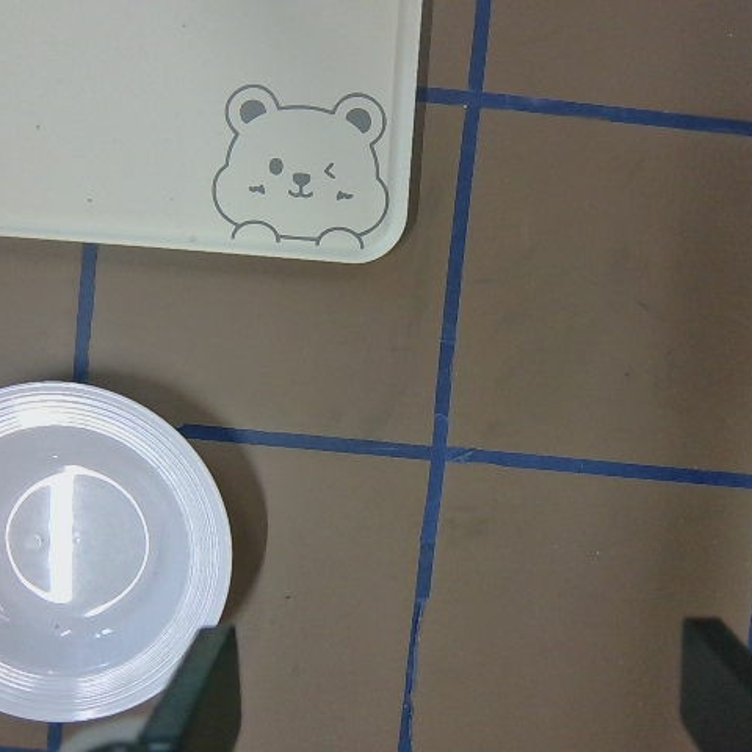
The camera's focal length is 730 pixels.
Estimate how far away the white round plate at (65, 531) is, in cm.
48.6
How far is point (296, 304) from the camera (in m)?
0.49
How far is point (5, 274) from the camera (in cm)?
48.8
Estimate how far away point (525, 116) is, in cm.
48.8
